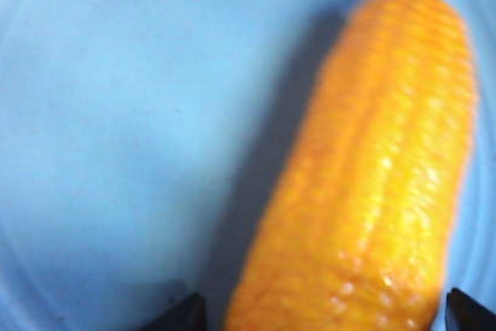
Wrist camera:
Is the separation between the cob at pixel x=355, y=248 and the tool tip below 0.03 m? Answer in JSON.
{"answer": true}
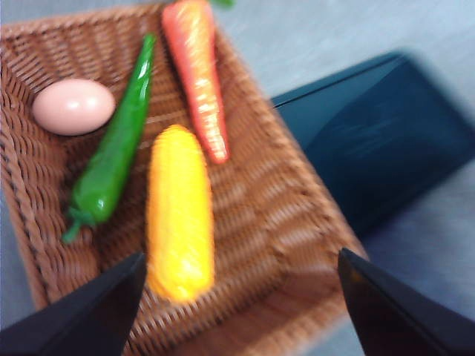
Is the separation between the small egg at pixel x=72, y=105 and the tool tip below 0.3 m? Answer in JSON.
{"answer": true}
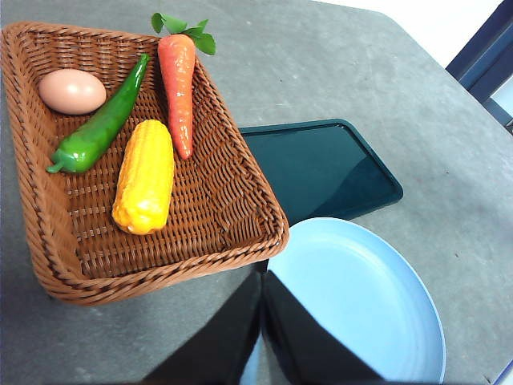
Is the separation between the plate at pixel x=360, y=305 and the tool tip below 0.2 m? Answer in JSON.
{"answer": false}
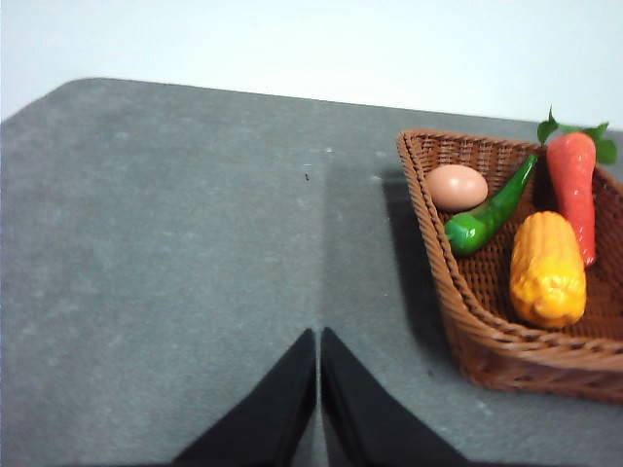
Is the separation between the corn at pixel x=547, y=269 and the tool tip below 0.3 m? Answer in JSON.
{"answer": true}
